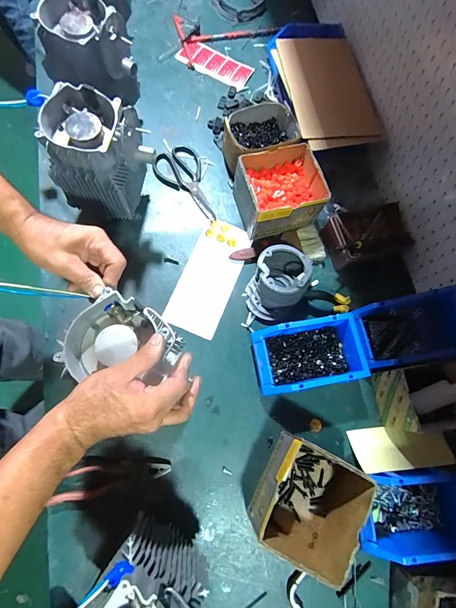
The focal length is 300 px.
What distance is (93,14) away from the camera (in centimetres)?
53.9

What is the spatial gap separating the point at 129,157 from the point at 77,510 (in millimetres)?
567

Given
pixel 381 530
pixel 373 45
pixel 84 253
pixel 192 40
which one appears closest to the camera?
pixel 84 253

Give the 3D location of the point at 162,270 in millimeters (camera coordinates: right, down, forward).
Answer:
(-132, -68, 614)

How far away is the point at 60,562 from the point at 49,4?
91.6cm

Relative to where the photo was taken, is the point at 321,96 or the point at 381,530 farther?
the point at 321,96

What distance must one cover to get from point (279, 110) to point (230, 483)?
75.3 centimetres

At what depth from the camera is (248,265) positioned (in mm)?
632

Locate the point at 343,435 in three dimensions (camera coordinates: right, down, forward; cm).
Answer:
(21.2, 24.2, 55.8)

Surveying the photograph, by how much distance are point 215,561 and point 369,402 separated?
0.38 meters

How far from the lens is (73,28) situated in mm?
519

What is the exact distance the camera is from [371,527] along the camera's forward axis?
1.614ft

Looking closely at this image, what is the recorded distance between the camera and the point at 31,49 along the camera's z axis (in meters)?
1.20

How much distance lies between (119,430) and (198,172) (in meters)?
0.56

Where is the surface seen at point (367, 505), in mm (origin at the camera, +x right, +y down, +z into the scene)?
(205, 297, 447)

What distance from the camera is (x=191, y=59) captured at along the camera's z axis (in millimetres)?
766

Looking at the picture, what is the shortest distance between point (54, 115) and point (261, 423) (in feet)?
2.00

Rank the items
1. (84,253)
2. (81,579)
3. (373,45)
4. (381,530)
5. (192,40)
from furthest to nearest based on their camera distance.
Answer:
(192,40)
(373,45)
(381,530)
(81,579)
(84,253)

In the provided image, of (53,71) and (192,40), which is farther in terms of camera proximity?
(192,40)

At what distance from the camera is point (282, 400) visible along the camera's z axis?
567mm

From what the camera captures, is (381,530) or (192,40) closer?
(381,530)

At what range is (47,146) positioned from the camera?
0.45 meters

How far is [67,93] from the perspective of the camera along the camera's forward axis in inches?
18.33
